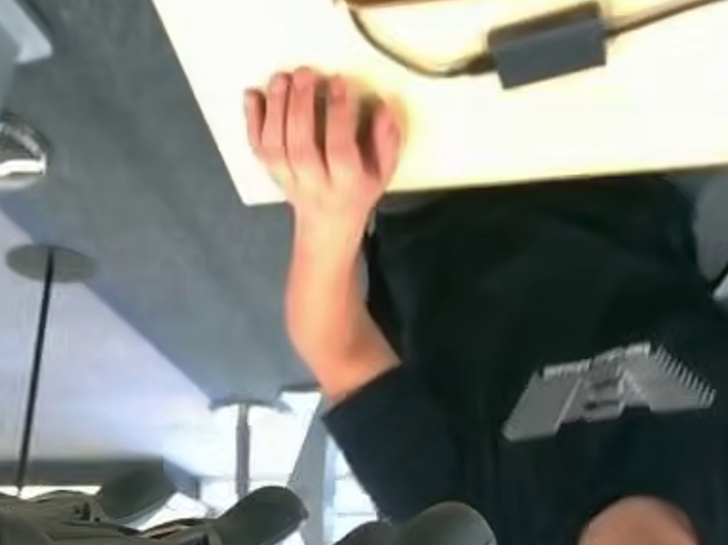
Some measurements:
**Is the spot at pixel x=671, y=479 in front of the spot at pixel x=306, y=103, as seen from the camera?
(A) No
(B) Yes**
(A) No

**Guess how far the spot at pixel x=343, y=101 is from the lens.
(A) 13 inches
(B) 23 inches**
(B) 23 inches

**Ranking the spot at pixel x=303, y=105 and the spot at pixel x=723, y=536 by distance from the camera, which comes out farther?
(A) the spot at pixel x=303, y=105
(B) the spot at pixel x=723, y=536**
(B) the spot at pixel x=723, y=536

**depth of the spot at pixel x=554, y=428
(A) 87 inches
(B) 35 inches
(C) 22 inches
(D) 55 inches**
(B) 35 inches

**How far does the camera sit from the spot at pixel x=485, y=494?
(A) 64 inches
(B) 34 inches
(C) 120 inches
(D) 224 inches**
(B) 34 inches

**How far is the spot at pixel x=343, y=101 away from the spot at pixel x=303, y=105?
(A) 1 inch
(B) 2 inches**
(A) 1 inch

